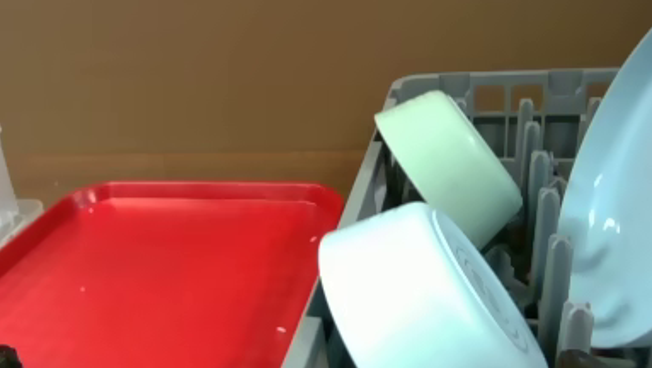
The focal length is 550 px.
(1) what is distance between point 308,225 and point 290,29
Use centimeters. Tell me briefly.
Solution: A string stretched from point 308,225 to point 290,29 would measure 22.8cm.
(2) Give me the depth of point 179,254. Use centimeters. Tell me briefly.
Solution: Relative to the camera, point 179,254 sits at a depth of 46.8cm.
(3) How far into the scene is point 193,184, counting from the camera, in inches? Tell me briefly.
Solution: Relative to the camera, point 193,184 sits at a depth of 21.7in.
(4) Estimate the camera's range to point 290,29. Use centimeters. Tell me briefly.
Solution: Point 290,29 has a depth from the camera of 59.2cm.
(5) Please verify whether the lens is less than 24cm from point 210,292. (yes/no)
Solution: No
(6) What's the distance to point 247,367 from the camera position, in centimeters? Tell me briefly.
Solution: In this image, the depth of point 247,367 is roughly 34.6cm.
